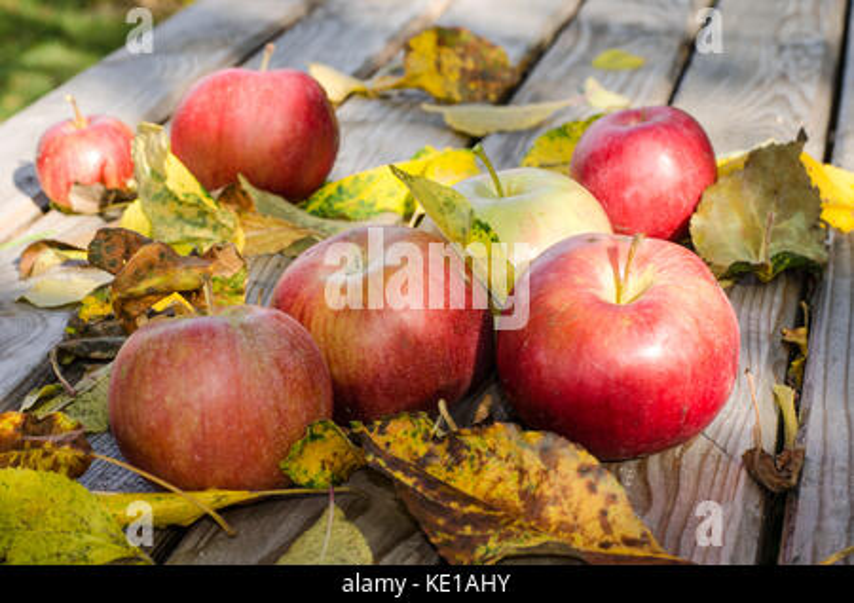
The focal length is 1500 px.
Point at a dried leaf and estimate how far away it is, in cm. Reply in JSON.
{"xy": [507, 492], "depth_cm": 45.1}
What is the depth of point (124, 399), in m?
0.463
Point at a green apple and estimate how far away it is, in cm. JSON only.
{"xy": [532, 207], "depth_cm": 55.8}
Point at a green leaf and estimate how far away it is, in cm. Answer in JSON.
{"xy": [388, 186], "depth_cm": 64.1}
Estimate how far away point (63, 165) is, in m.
0.659
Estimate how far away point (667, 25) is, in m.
0.863
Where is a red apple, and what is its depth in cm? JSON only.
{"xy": [621, 346], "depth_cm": 46.9}
